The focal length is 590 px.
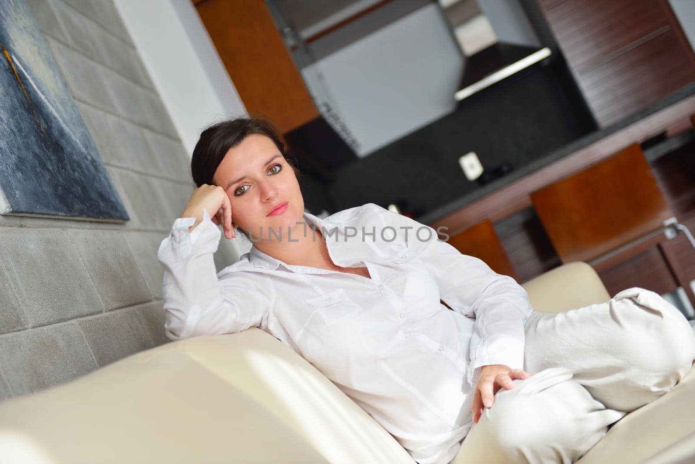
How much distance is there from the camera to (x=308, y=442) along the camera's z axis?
919 millimetres

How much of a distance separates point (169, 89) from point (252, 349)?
198 cm

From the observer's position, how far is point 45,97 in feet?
5.38

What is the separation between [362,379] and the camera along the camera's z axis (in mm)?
1277

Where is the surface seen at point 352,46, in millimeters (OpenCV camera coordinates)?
(46, -1711, 5480)

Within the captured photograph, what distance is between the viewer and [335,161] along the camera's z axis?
17.1 feet

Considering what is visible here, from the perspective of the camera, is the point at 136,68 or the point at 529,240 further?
the point at 529,240

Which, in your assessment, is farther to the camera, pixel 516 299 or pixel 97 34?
pixel 97 34

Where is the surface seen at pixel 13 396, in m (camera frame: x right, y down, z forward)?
(-0.61, 0.30, 1.08)

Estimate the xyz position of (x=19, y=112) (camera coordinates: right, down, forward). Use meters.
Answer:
(-0.81, -0.29, 1.46)

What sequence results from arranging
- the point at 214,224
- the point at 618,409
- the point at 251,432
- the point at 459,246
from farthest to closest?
the point at 459,246, the point at 214,224, the point at 618,409, the point at 251,432

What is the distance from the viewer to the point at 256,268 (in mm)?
1419

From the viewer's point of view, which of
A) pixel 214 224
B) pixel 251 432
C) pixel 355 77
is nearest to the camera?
pixel 251 432

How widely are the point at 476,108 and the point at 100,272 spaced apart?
4.25 metres

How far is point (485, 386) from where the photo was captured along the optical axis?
115 centimetres

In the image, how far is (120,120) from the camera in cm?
221

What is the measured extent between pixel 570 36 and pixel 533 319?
3.66 meters

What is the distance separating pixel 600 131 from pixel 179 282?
2565 millimetres

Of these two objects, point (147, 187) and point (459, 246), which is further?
point (459, 246)

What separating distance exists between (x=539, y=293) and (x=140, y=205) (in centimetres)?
137

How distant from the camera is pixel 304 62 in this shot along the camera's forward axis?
4.38 meters

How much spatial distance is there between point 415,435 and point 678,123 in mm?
2483

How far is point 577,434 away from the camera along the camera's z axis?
1015mm
